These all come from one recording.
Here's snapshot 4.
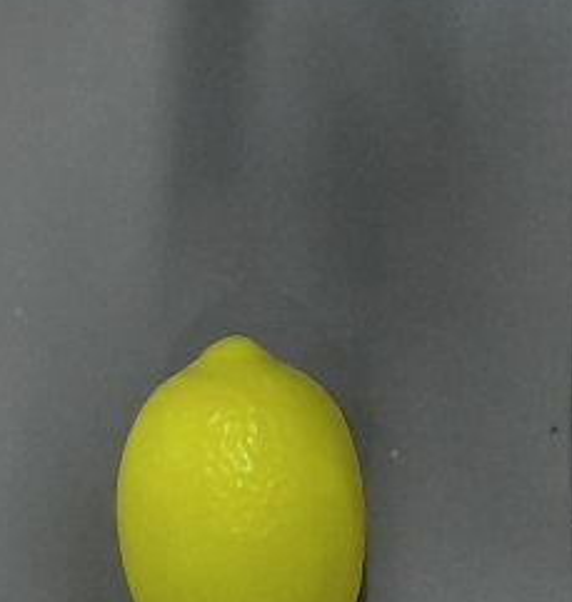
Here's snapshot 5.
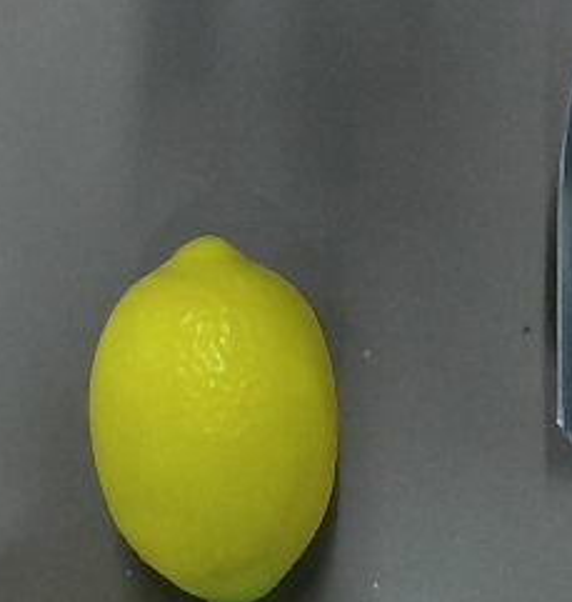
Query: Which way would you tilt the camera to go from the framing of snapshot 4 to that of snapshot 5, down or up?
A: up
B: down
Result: B
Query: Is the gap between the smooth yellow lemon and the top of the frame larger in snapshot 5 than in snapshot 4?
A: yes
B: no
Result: B
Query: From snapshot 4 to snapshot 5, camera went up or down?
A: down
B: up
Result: A
